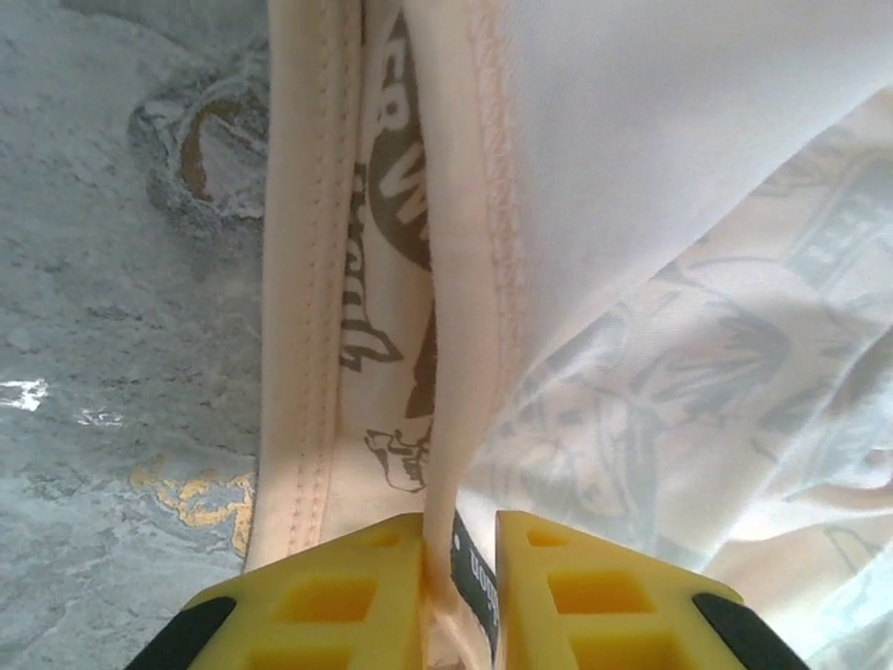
Question: How far away from the viewer does the cloth at column 606, row 217 sit (centimetres)?
Answer: 10.1 cm.

Question: Compute the x-y correction (gripper frame, no approach) needed to point the gripper at the cloth at column 606, row 217. Answer in centimetres.
Answer: Right 2.7 cm; up 4.8 cm.

